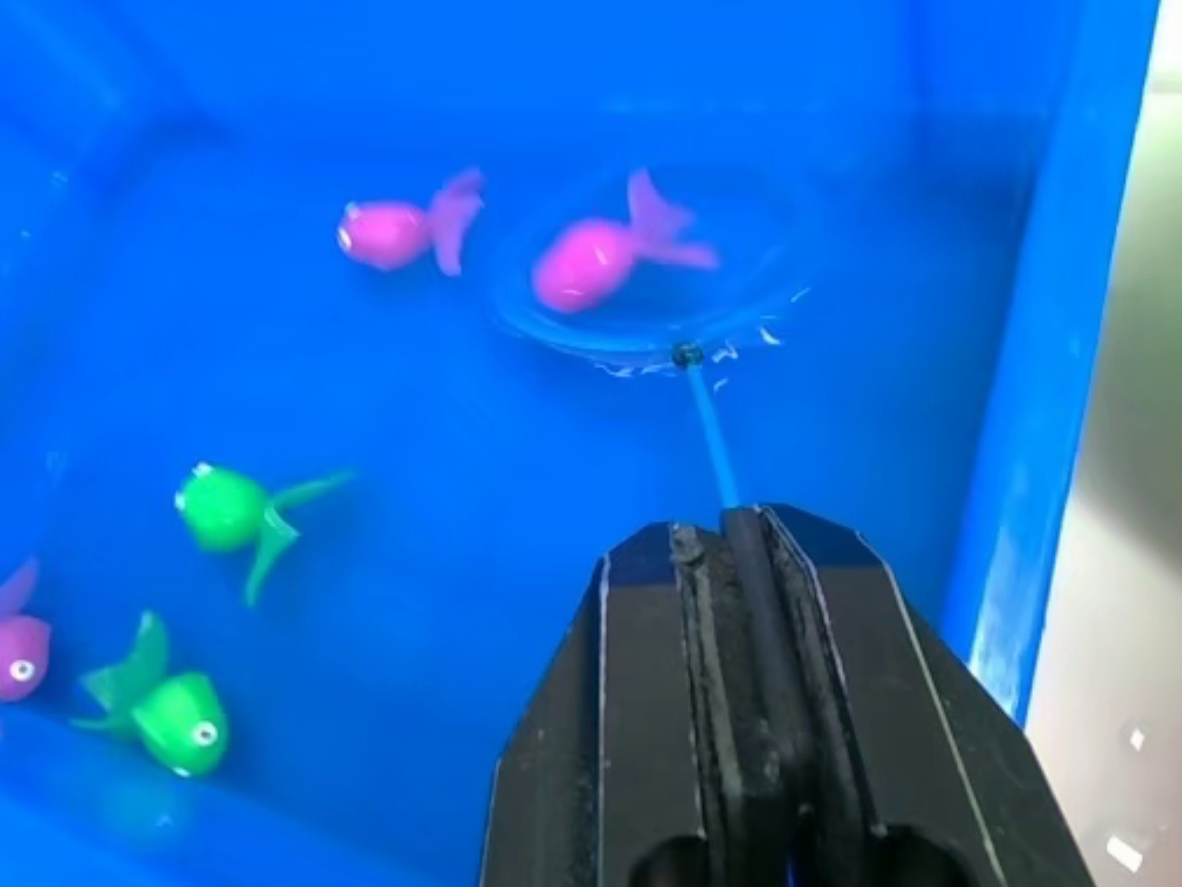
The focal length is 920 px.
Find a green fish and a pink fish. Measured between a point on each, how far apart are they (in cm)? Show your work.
Green fish: at (176, 712), depth ≈ 17.5 cm
Pink fish: at (591, 260), depth ≈ 18.6 cm
Difference across the image ≈ 11.9 cm
Depth difference = 18.6 − 17.5 = 1.1 cm
Straight-line distance = √(difference across the image² + depth difference²) = √(11.9² + 1.1²) = 12.0 cm
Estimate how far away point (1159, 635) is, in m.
0.168
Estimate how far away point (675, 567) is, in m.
0.076
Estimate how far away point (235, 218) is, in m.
0.252
